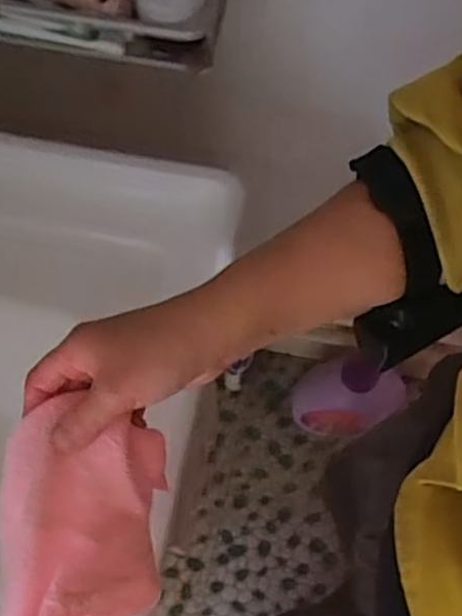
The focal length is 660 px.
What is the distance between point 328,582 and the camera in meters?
1.211

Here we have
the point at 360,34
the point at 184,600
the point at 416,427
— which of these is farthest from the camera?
the point at 184,600

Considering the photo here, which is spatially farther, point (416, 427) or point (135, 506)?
point (416, 427)

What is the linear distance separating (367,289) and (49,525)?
0.209 metres

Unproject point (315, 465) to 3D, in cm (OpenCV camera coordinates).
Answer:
(17.2, 32.5, 130.7)

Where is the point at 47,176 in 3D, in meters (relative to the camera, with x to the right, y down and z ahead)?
(-0.163, -0.113, 0.609)

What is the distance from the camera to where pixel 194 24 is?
22.07 inches

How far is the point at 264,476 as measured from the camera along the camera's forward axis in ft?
4.237

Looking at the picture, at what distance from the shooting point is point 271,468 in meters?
1.306

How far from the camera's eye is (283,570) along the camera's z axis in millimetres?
1226

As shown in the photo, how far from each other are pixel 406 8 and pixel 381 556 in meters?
0.497

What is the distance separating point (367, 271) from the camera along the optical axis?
346mm

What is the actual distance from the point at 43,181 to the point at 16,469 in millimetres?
325

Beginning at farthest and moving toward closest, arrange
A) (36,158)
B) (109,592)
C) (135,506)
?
1. (36,158)
2. (135,506)
3. (109,592)

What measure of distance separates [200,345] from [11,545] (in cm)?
15.1

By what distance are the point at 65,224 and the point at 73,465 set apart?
0.316 m

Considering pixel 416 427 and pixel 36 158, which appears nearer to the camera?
pixel 416 427

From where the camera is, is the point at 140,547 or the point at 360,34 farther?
the point at 360,34

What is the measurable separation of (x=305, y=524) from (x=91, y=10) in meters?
0.996

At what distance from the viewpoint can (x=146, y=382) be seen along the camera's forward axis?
1.092 ft

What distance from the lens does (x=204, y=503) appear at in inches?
49.33

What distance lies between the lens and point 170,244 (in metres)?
0.606

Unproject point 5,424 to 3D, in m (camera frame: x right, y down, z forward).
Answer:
(-0.240, 0.128, 0.693)
